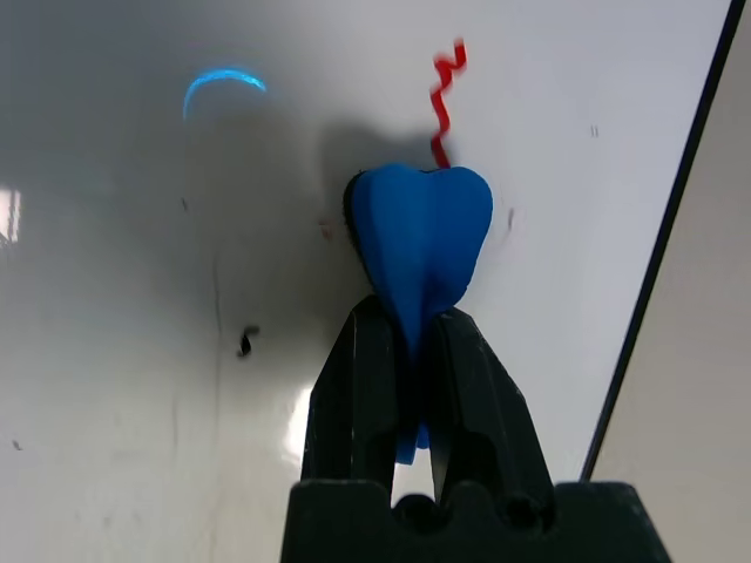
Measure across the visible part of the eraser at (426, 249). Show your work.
True span ≈ 3.5 cm
Endpoints: (369, 276), (490, 221)
Span in the image = √((490 - 369)² + (276 - 221)²) = 133 px
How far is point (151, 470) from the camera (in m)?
0.128
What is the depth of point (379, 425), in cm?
7.8
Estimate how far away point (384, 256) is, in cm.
10.7
